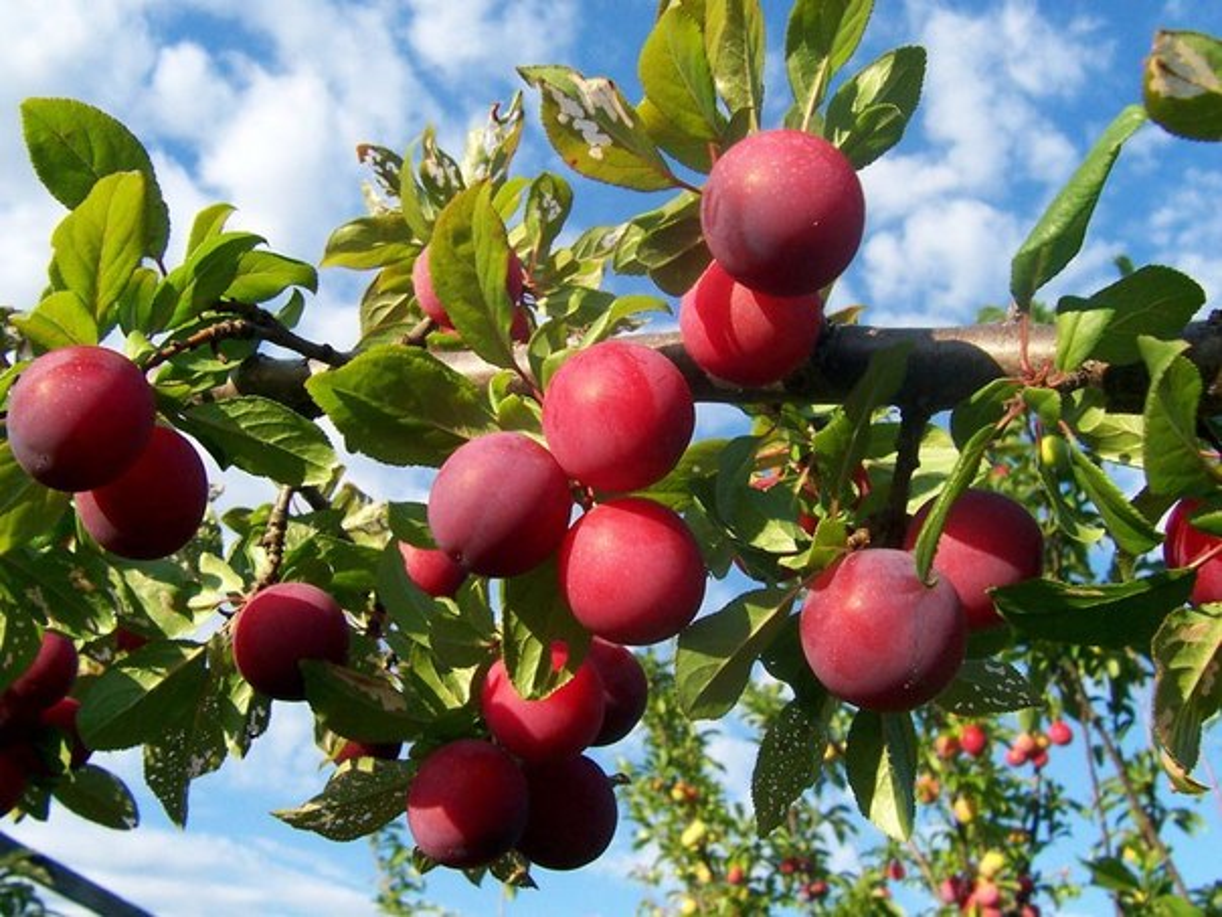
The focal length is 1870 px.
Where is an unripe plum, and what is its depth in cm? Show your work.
Location: (783, 211)
Edges: (737, 142), (828, 282)
Span in the image = √((828 − 737)² + (282 − 142)²) = 167 px
Physical span ≈ 4.1 cm
Depth = focal length × physical span / span in the image = 1870 × 4.1 / 167 = 45.9 cm
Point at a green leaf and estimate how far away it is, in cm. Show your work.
Location: (1069, 213)
Edges: (1014, 300), (1138, 106)
Span in the image = √((1138 − 1014)² + (300 − 106)²) = 230 px
Physical span ≈ 5.8 cm
Depth = focal length × physical span / span in the image = 1870 × 5.8 / 230 = 47.2 cm
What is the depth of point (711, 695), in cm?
48.5
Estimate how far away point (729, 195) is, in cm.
46.3
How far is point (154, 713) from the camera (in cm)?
60.9
